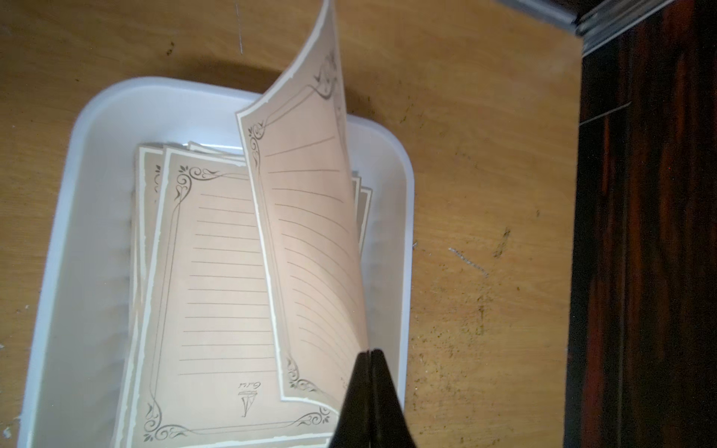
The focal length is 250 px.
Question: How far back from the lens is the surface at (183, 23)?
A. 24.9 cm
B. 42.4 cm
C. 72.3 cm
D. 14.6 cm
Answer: A.

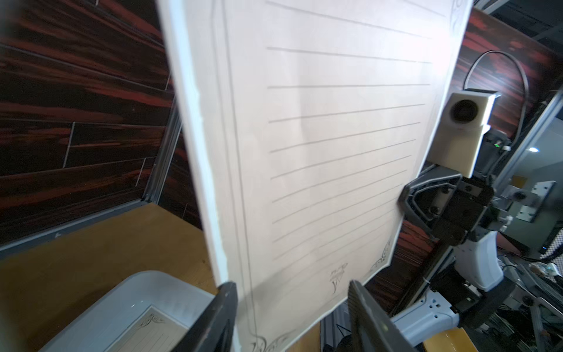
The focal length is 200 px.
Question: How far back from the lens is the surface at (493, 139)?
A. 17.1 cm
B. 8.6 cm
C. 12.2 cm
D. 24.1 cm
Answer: D.

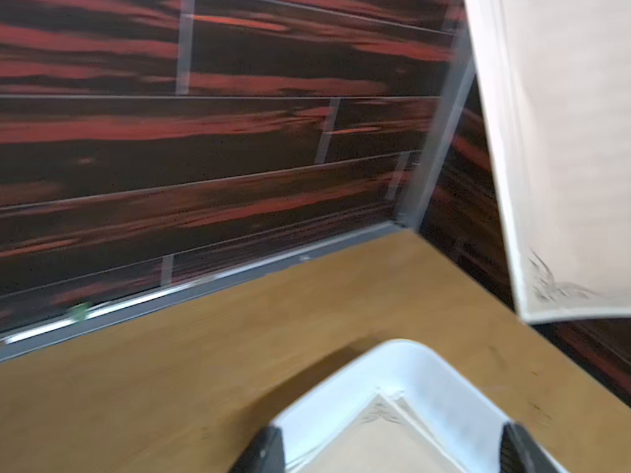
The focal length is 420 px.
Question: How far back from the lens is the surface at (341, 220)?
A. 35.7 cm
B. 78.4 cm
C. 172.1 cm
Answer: B.

